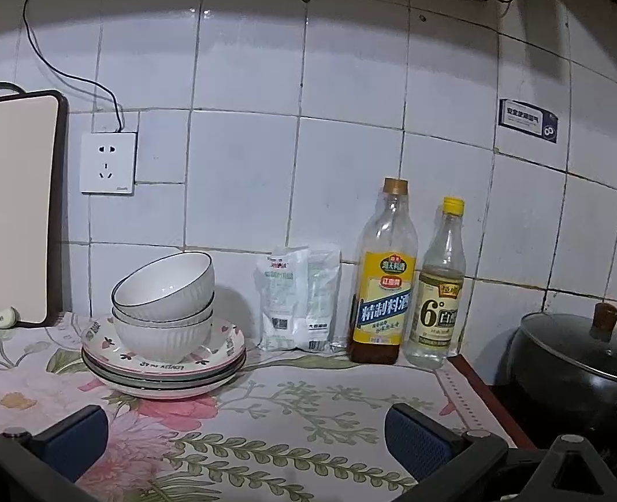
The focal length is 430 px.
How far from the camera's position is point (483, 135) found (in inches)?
24.28

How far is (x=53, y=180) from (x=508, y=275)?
0.73 meters

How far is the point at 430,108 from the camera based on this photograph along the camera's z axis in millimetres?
604

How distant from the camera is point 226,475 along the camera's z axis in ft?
1.09

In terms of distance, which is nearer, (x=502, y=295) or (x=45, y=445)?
(x=45, y=445)

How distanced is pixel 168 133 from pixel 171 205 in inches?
4.20

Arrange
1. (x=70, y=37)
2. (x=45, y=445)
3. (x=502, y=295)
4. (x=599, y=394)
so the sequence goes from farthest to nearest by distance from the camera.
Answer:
(x=502, y=295) → (x=70, y=37) → (x=599, y=394) → (x=45, y=445)

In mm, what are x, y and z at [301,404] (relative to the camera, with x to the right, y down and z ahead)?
(-5, 174, 470)

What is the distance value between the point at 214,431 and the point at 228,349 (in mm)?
139

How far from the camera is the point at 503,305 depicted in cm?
67.2

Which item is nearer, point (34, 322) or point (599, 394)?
point (599, 394)

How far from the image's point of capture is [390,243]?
0.58m

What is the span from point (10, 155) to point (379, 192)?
56.6cm

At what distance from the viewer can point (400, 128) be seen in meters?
0.61

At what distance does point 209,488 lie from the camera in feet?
1.02

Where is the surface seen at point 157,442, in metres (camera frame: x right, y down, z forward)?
(-0.141, 0.180, 0.360)

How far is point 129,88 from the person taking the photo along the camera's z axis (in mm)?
563

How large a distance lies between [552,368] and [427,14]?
522 millimetres

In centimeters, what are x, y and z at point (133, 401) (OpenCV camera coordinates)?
(-19.1, 16.3, 42.1)

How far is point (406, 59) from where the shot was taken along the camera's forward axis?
23.11 inches

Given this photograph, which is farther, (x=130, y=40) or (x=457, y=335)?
(x=457, y=335)

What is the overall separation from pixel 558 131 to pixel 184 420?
70.9cm

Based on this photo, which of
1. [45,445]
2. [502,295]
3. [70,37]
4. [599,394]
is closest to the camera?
[45,445]
